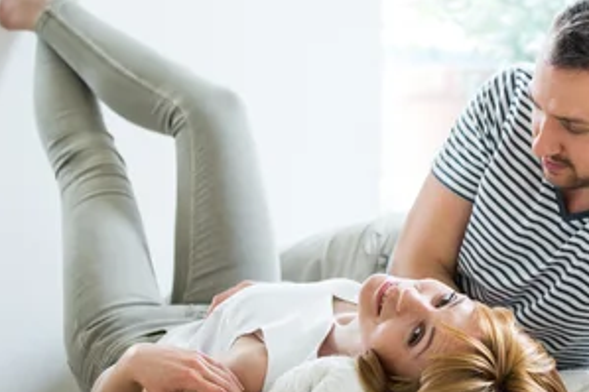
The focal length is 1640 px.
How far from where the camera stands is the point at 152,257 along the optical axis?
123 inches

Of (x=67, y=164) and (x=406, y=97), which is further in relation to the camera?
(x=406, y=97)

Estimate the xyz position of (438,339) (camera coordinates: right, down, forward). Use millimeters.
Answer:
(173, 173, 1973)

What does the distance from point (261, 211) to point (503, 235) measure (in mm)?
498

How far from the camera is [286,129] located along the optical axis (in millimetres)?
3285

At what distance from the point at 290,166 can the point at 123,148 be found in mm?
387

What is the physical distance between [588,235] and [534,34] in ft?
5.95

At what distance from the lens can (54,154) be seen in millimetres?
2829

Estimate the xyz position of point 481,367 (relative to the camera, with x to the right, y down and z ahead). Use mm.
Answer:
(223, 204, 1948)

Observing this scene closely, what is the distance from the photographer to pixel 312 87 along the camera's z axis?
3317mm

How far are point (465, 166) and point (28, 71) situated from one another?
88 centimetres

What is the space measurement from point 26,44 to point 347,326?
0.98 m

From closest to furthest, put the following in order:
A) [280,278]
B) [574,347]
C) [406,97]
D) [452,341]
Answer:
[452,341] → [574,347] → [280,278] → [406,97]

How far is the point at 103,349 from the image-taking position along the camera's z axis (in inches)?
100

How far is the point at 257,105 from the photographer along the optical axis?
3.26m

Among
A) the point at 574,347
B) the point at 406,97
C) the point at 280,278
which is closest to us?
the point at 574,347

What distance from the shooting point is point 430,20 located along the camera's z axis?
3981 mm

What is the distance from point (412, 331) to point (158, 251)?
3.89 ft

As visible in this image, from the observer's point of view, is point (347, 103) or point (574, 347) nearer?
point (574, 347)

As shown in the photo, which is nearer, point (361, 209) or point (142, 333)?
point (142, 333)

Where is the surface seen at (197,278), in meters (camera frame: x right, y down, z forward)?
(-0.16, 0.14, 2.70)

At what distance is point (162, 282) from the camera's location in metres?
3.11

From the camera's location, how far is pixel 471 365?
1943mm
